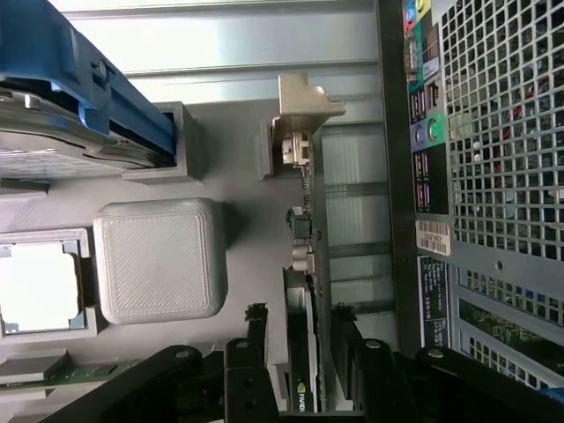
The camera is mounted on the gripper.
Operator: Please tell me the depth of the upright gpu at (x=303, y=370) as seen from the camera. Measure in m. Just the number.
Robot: 0.149
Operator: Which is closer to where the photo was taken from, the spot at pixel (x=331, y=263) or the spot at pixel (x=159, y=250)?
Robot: spot at pixel (x=159, y=250)
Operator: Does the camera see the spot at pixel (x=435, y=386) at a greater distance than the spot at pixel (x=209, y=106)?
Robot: No
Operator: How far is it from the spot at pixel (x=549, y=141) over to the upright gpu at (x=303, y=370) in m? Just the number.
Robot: 0.126
